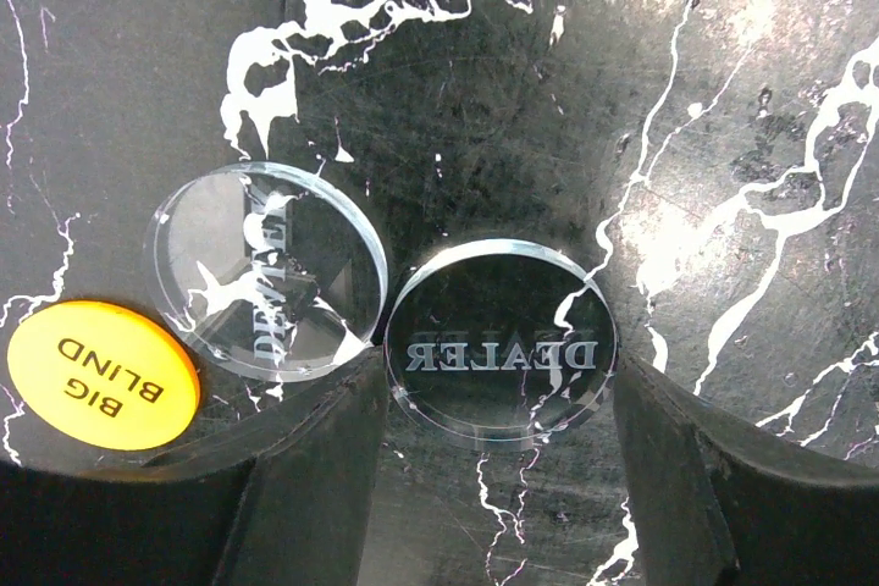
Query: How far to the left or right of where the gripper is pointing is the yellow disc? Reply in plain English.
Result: Probably 110 mm left.
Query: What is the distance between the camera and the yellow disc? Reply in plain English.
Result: It's 144 mm away.
